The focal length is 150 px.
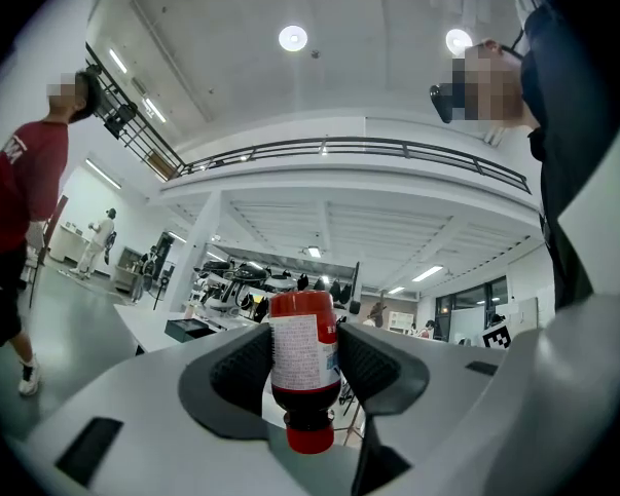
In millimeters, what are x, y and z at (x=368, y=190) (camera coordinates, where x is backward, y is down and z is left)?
(-1539, -611, -622)

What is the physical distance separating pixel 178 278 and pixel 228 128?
4564 millimetres

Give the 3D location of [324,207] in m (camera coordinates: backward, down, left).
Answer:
(-2.058, -0.544, -0.195)

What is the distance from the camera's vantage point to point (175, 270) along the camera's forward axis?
5.294 ft

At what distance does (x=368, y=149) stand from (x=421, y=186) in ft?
3.88

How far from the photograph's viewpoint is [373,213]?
2.21 meters

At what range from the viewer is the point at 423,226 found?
7.103ft

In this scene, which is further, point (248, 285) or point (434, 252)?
point (434, 252)

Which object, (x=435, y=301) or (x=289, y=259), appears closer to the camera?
(x=289, y=259)

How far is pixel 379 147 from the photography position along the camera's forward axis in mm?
2052

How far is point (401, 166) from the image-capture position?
4.736 ft

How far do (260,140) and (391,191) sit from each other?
3.73 meters

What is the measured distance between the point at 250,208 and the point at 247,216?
1.118 feet

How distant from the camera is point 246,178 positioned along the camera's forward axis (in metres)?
2.02

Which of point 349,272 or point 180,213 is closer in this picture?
point 349,272

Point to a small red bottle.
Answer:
[302,355]

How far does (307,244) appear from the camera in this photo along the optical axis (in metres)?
3.79

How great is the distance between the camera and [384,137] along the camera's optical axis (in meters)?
2.62
